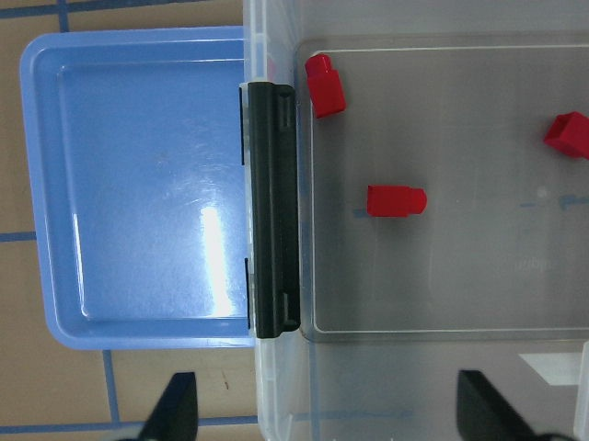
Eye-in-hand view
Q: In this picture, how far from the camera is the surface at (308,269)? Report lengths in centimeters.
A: 47.7 centimeters
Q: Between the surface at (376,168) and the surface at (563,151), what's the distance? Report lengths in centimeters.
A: 19.8 centimeters
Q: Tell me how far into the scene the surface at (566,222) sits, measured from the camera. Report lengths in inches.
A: 18.2 inches
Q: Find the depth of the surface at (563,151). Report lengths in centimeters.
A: 45.0 centimeters
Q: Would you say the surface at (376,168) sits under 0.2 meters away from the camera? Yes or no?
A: No
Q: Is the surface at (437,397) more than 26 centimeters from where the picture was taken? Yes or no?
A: Yes
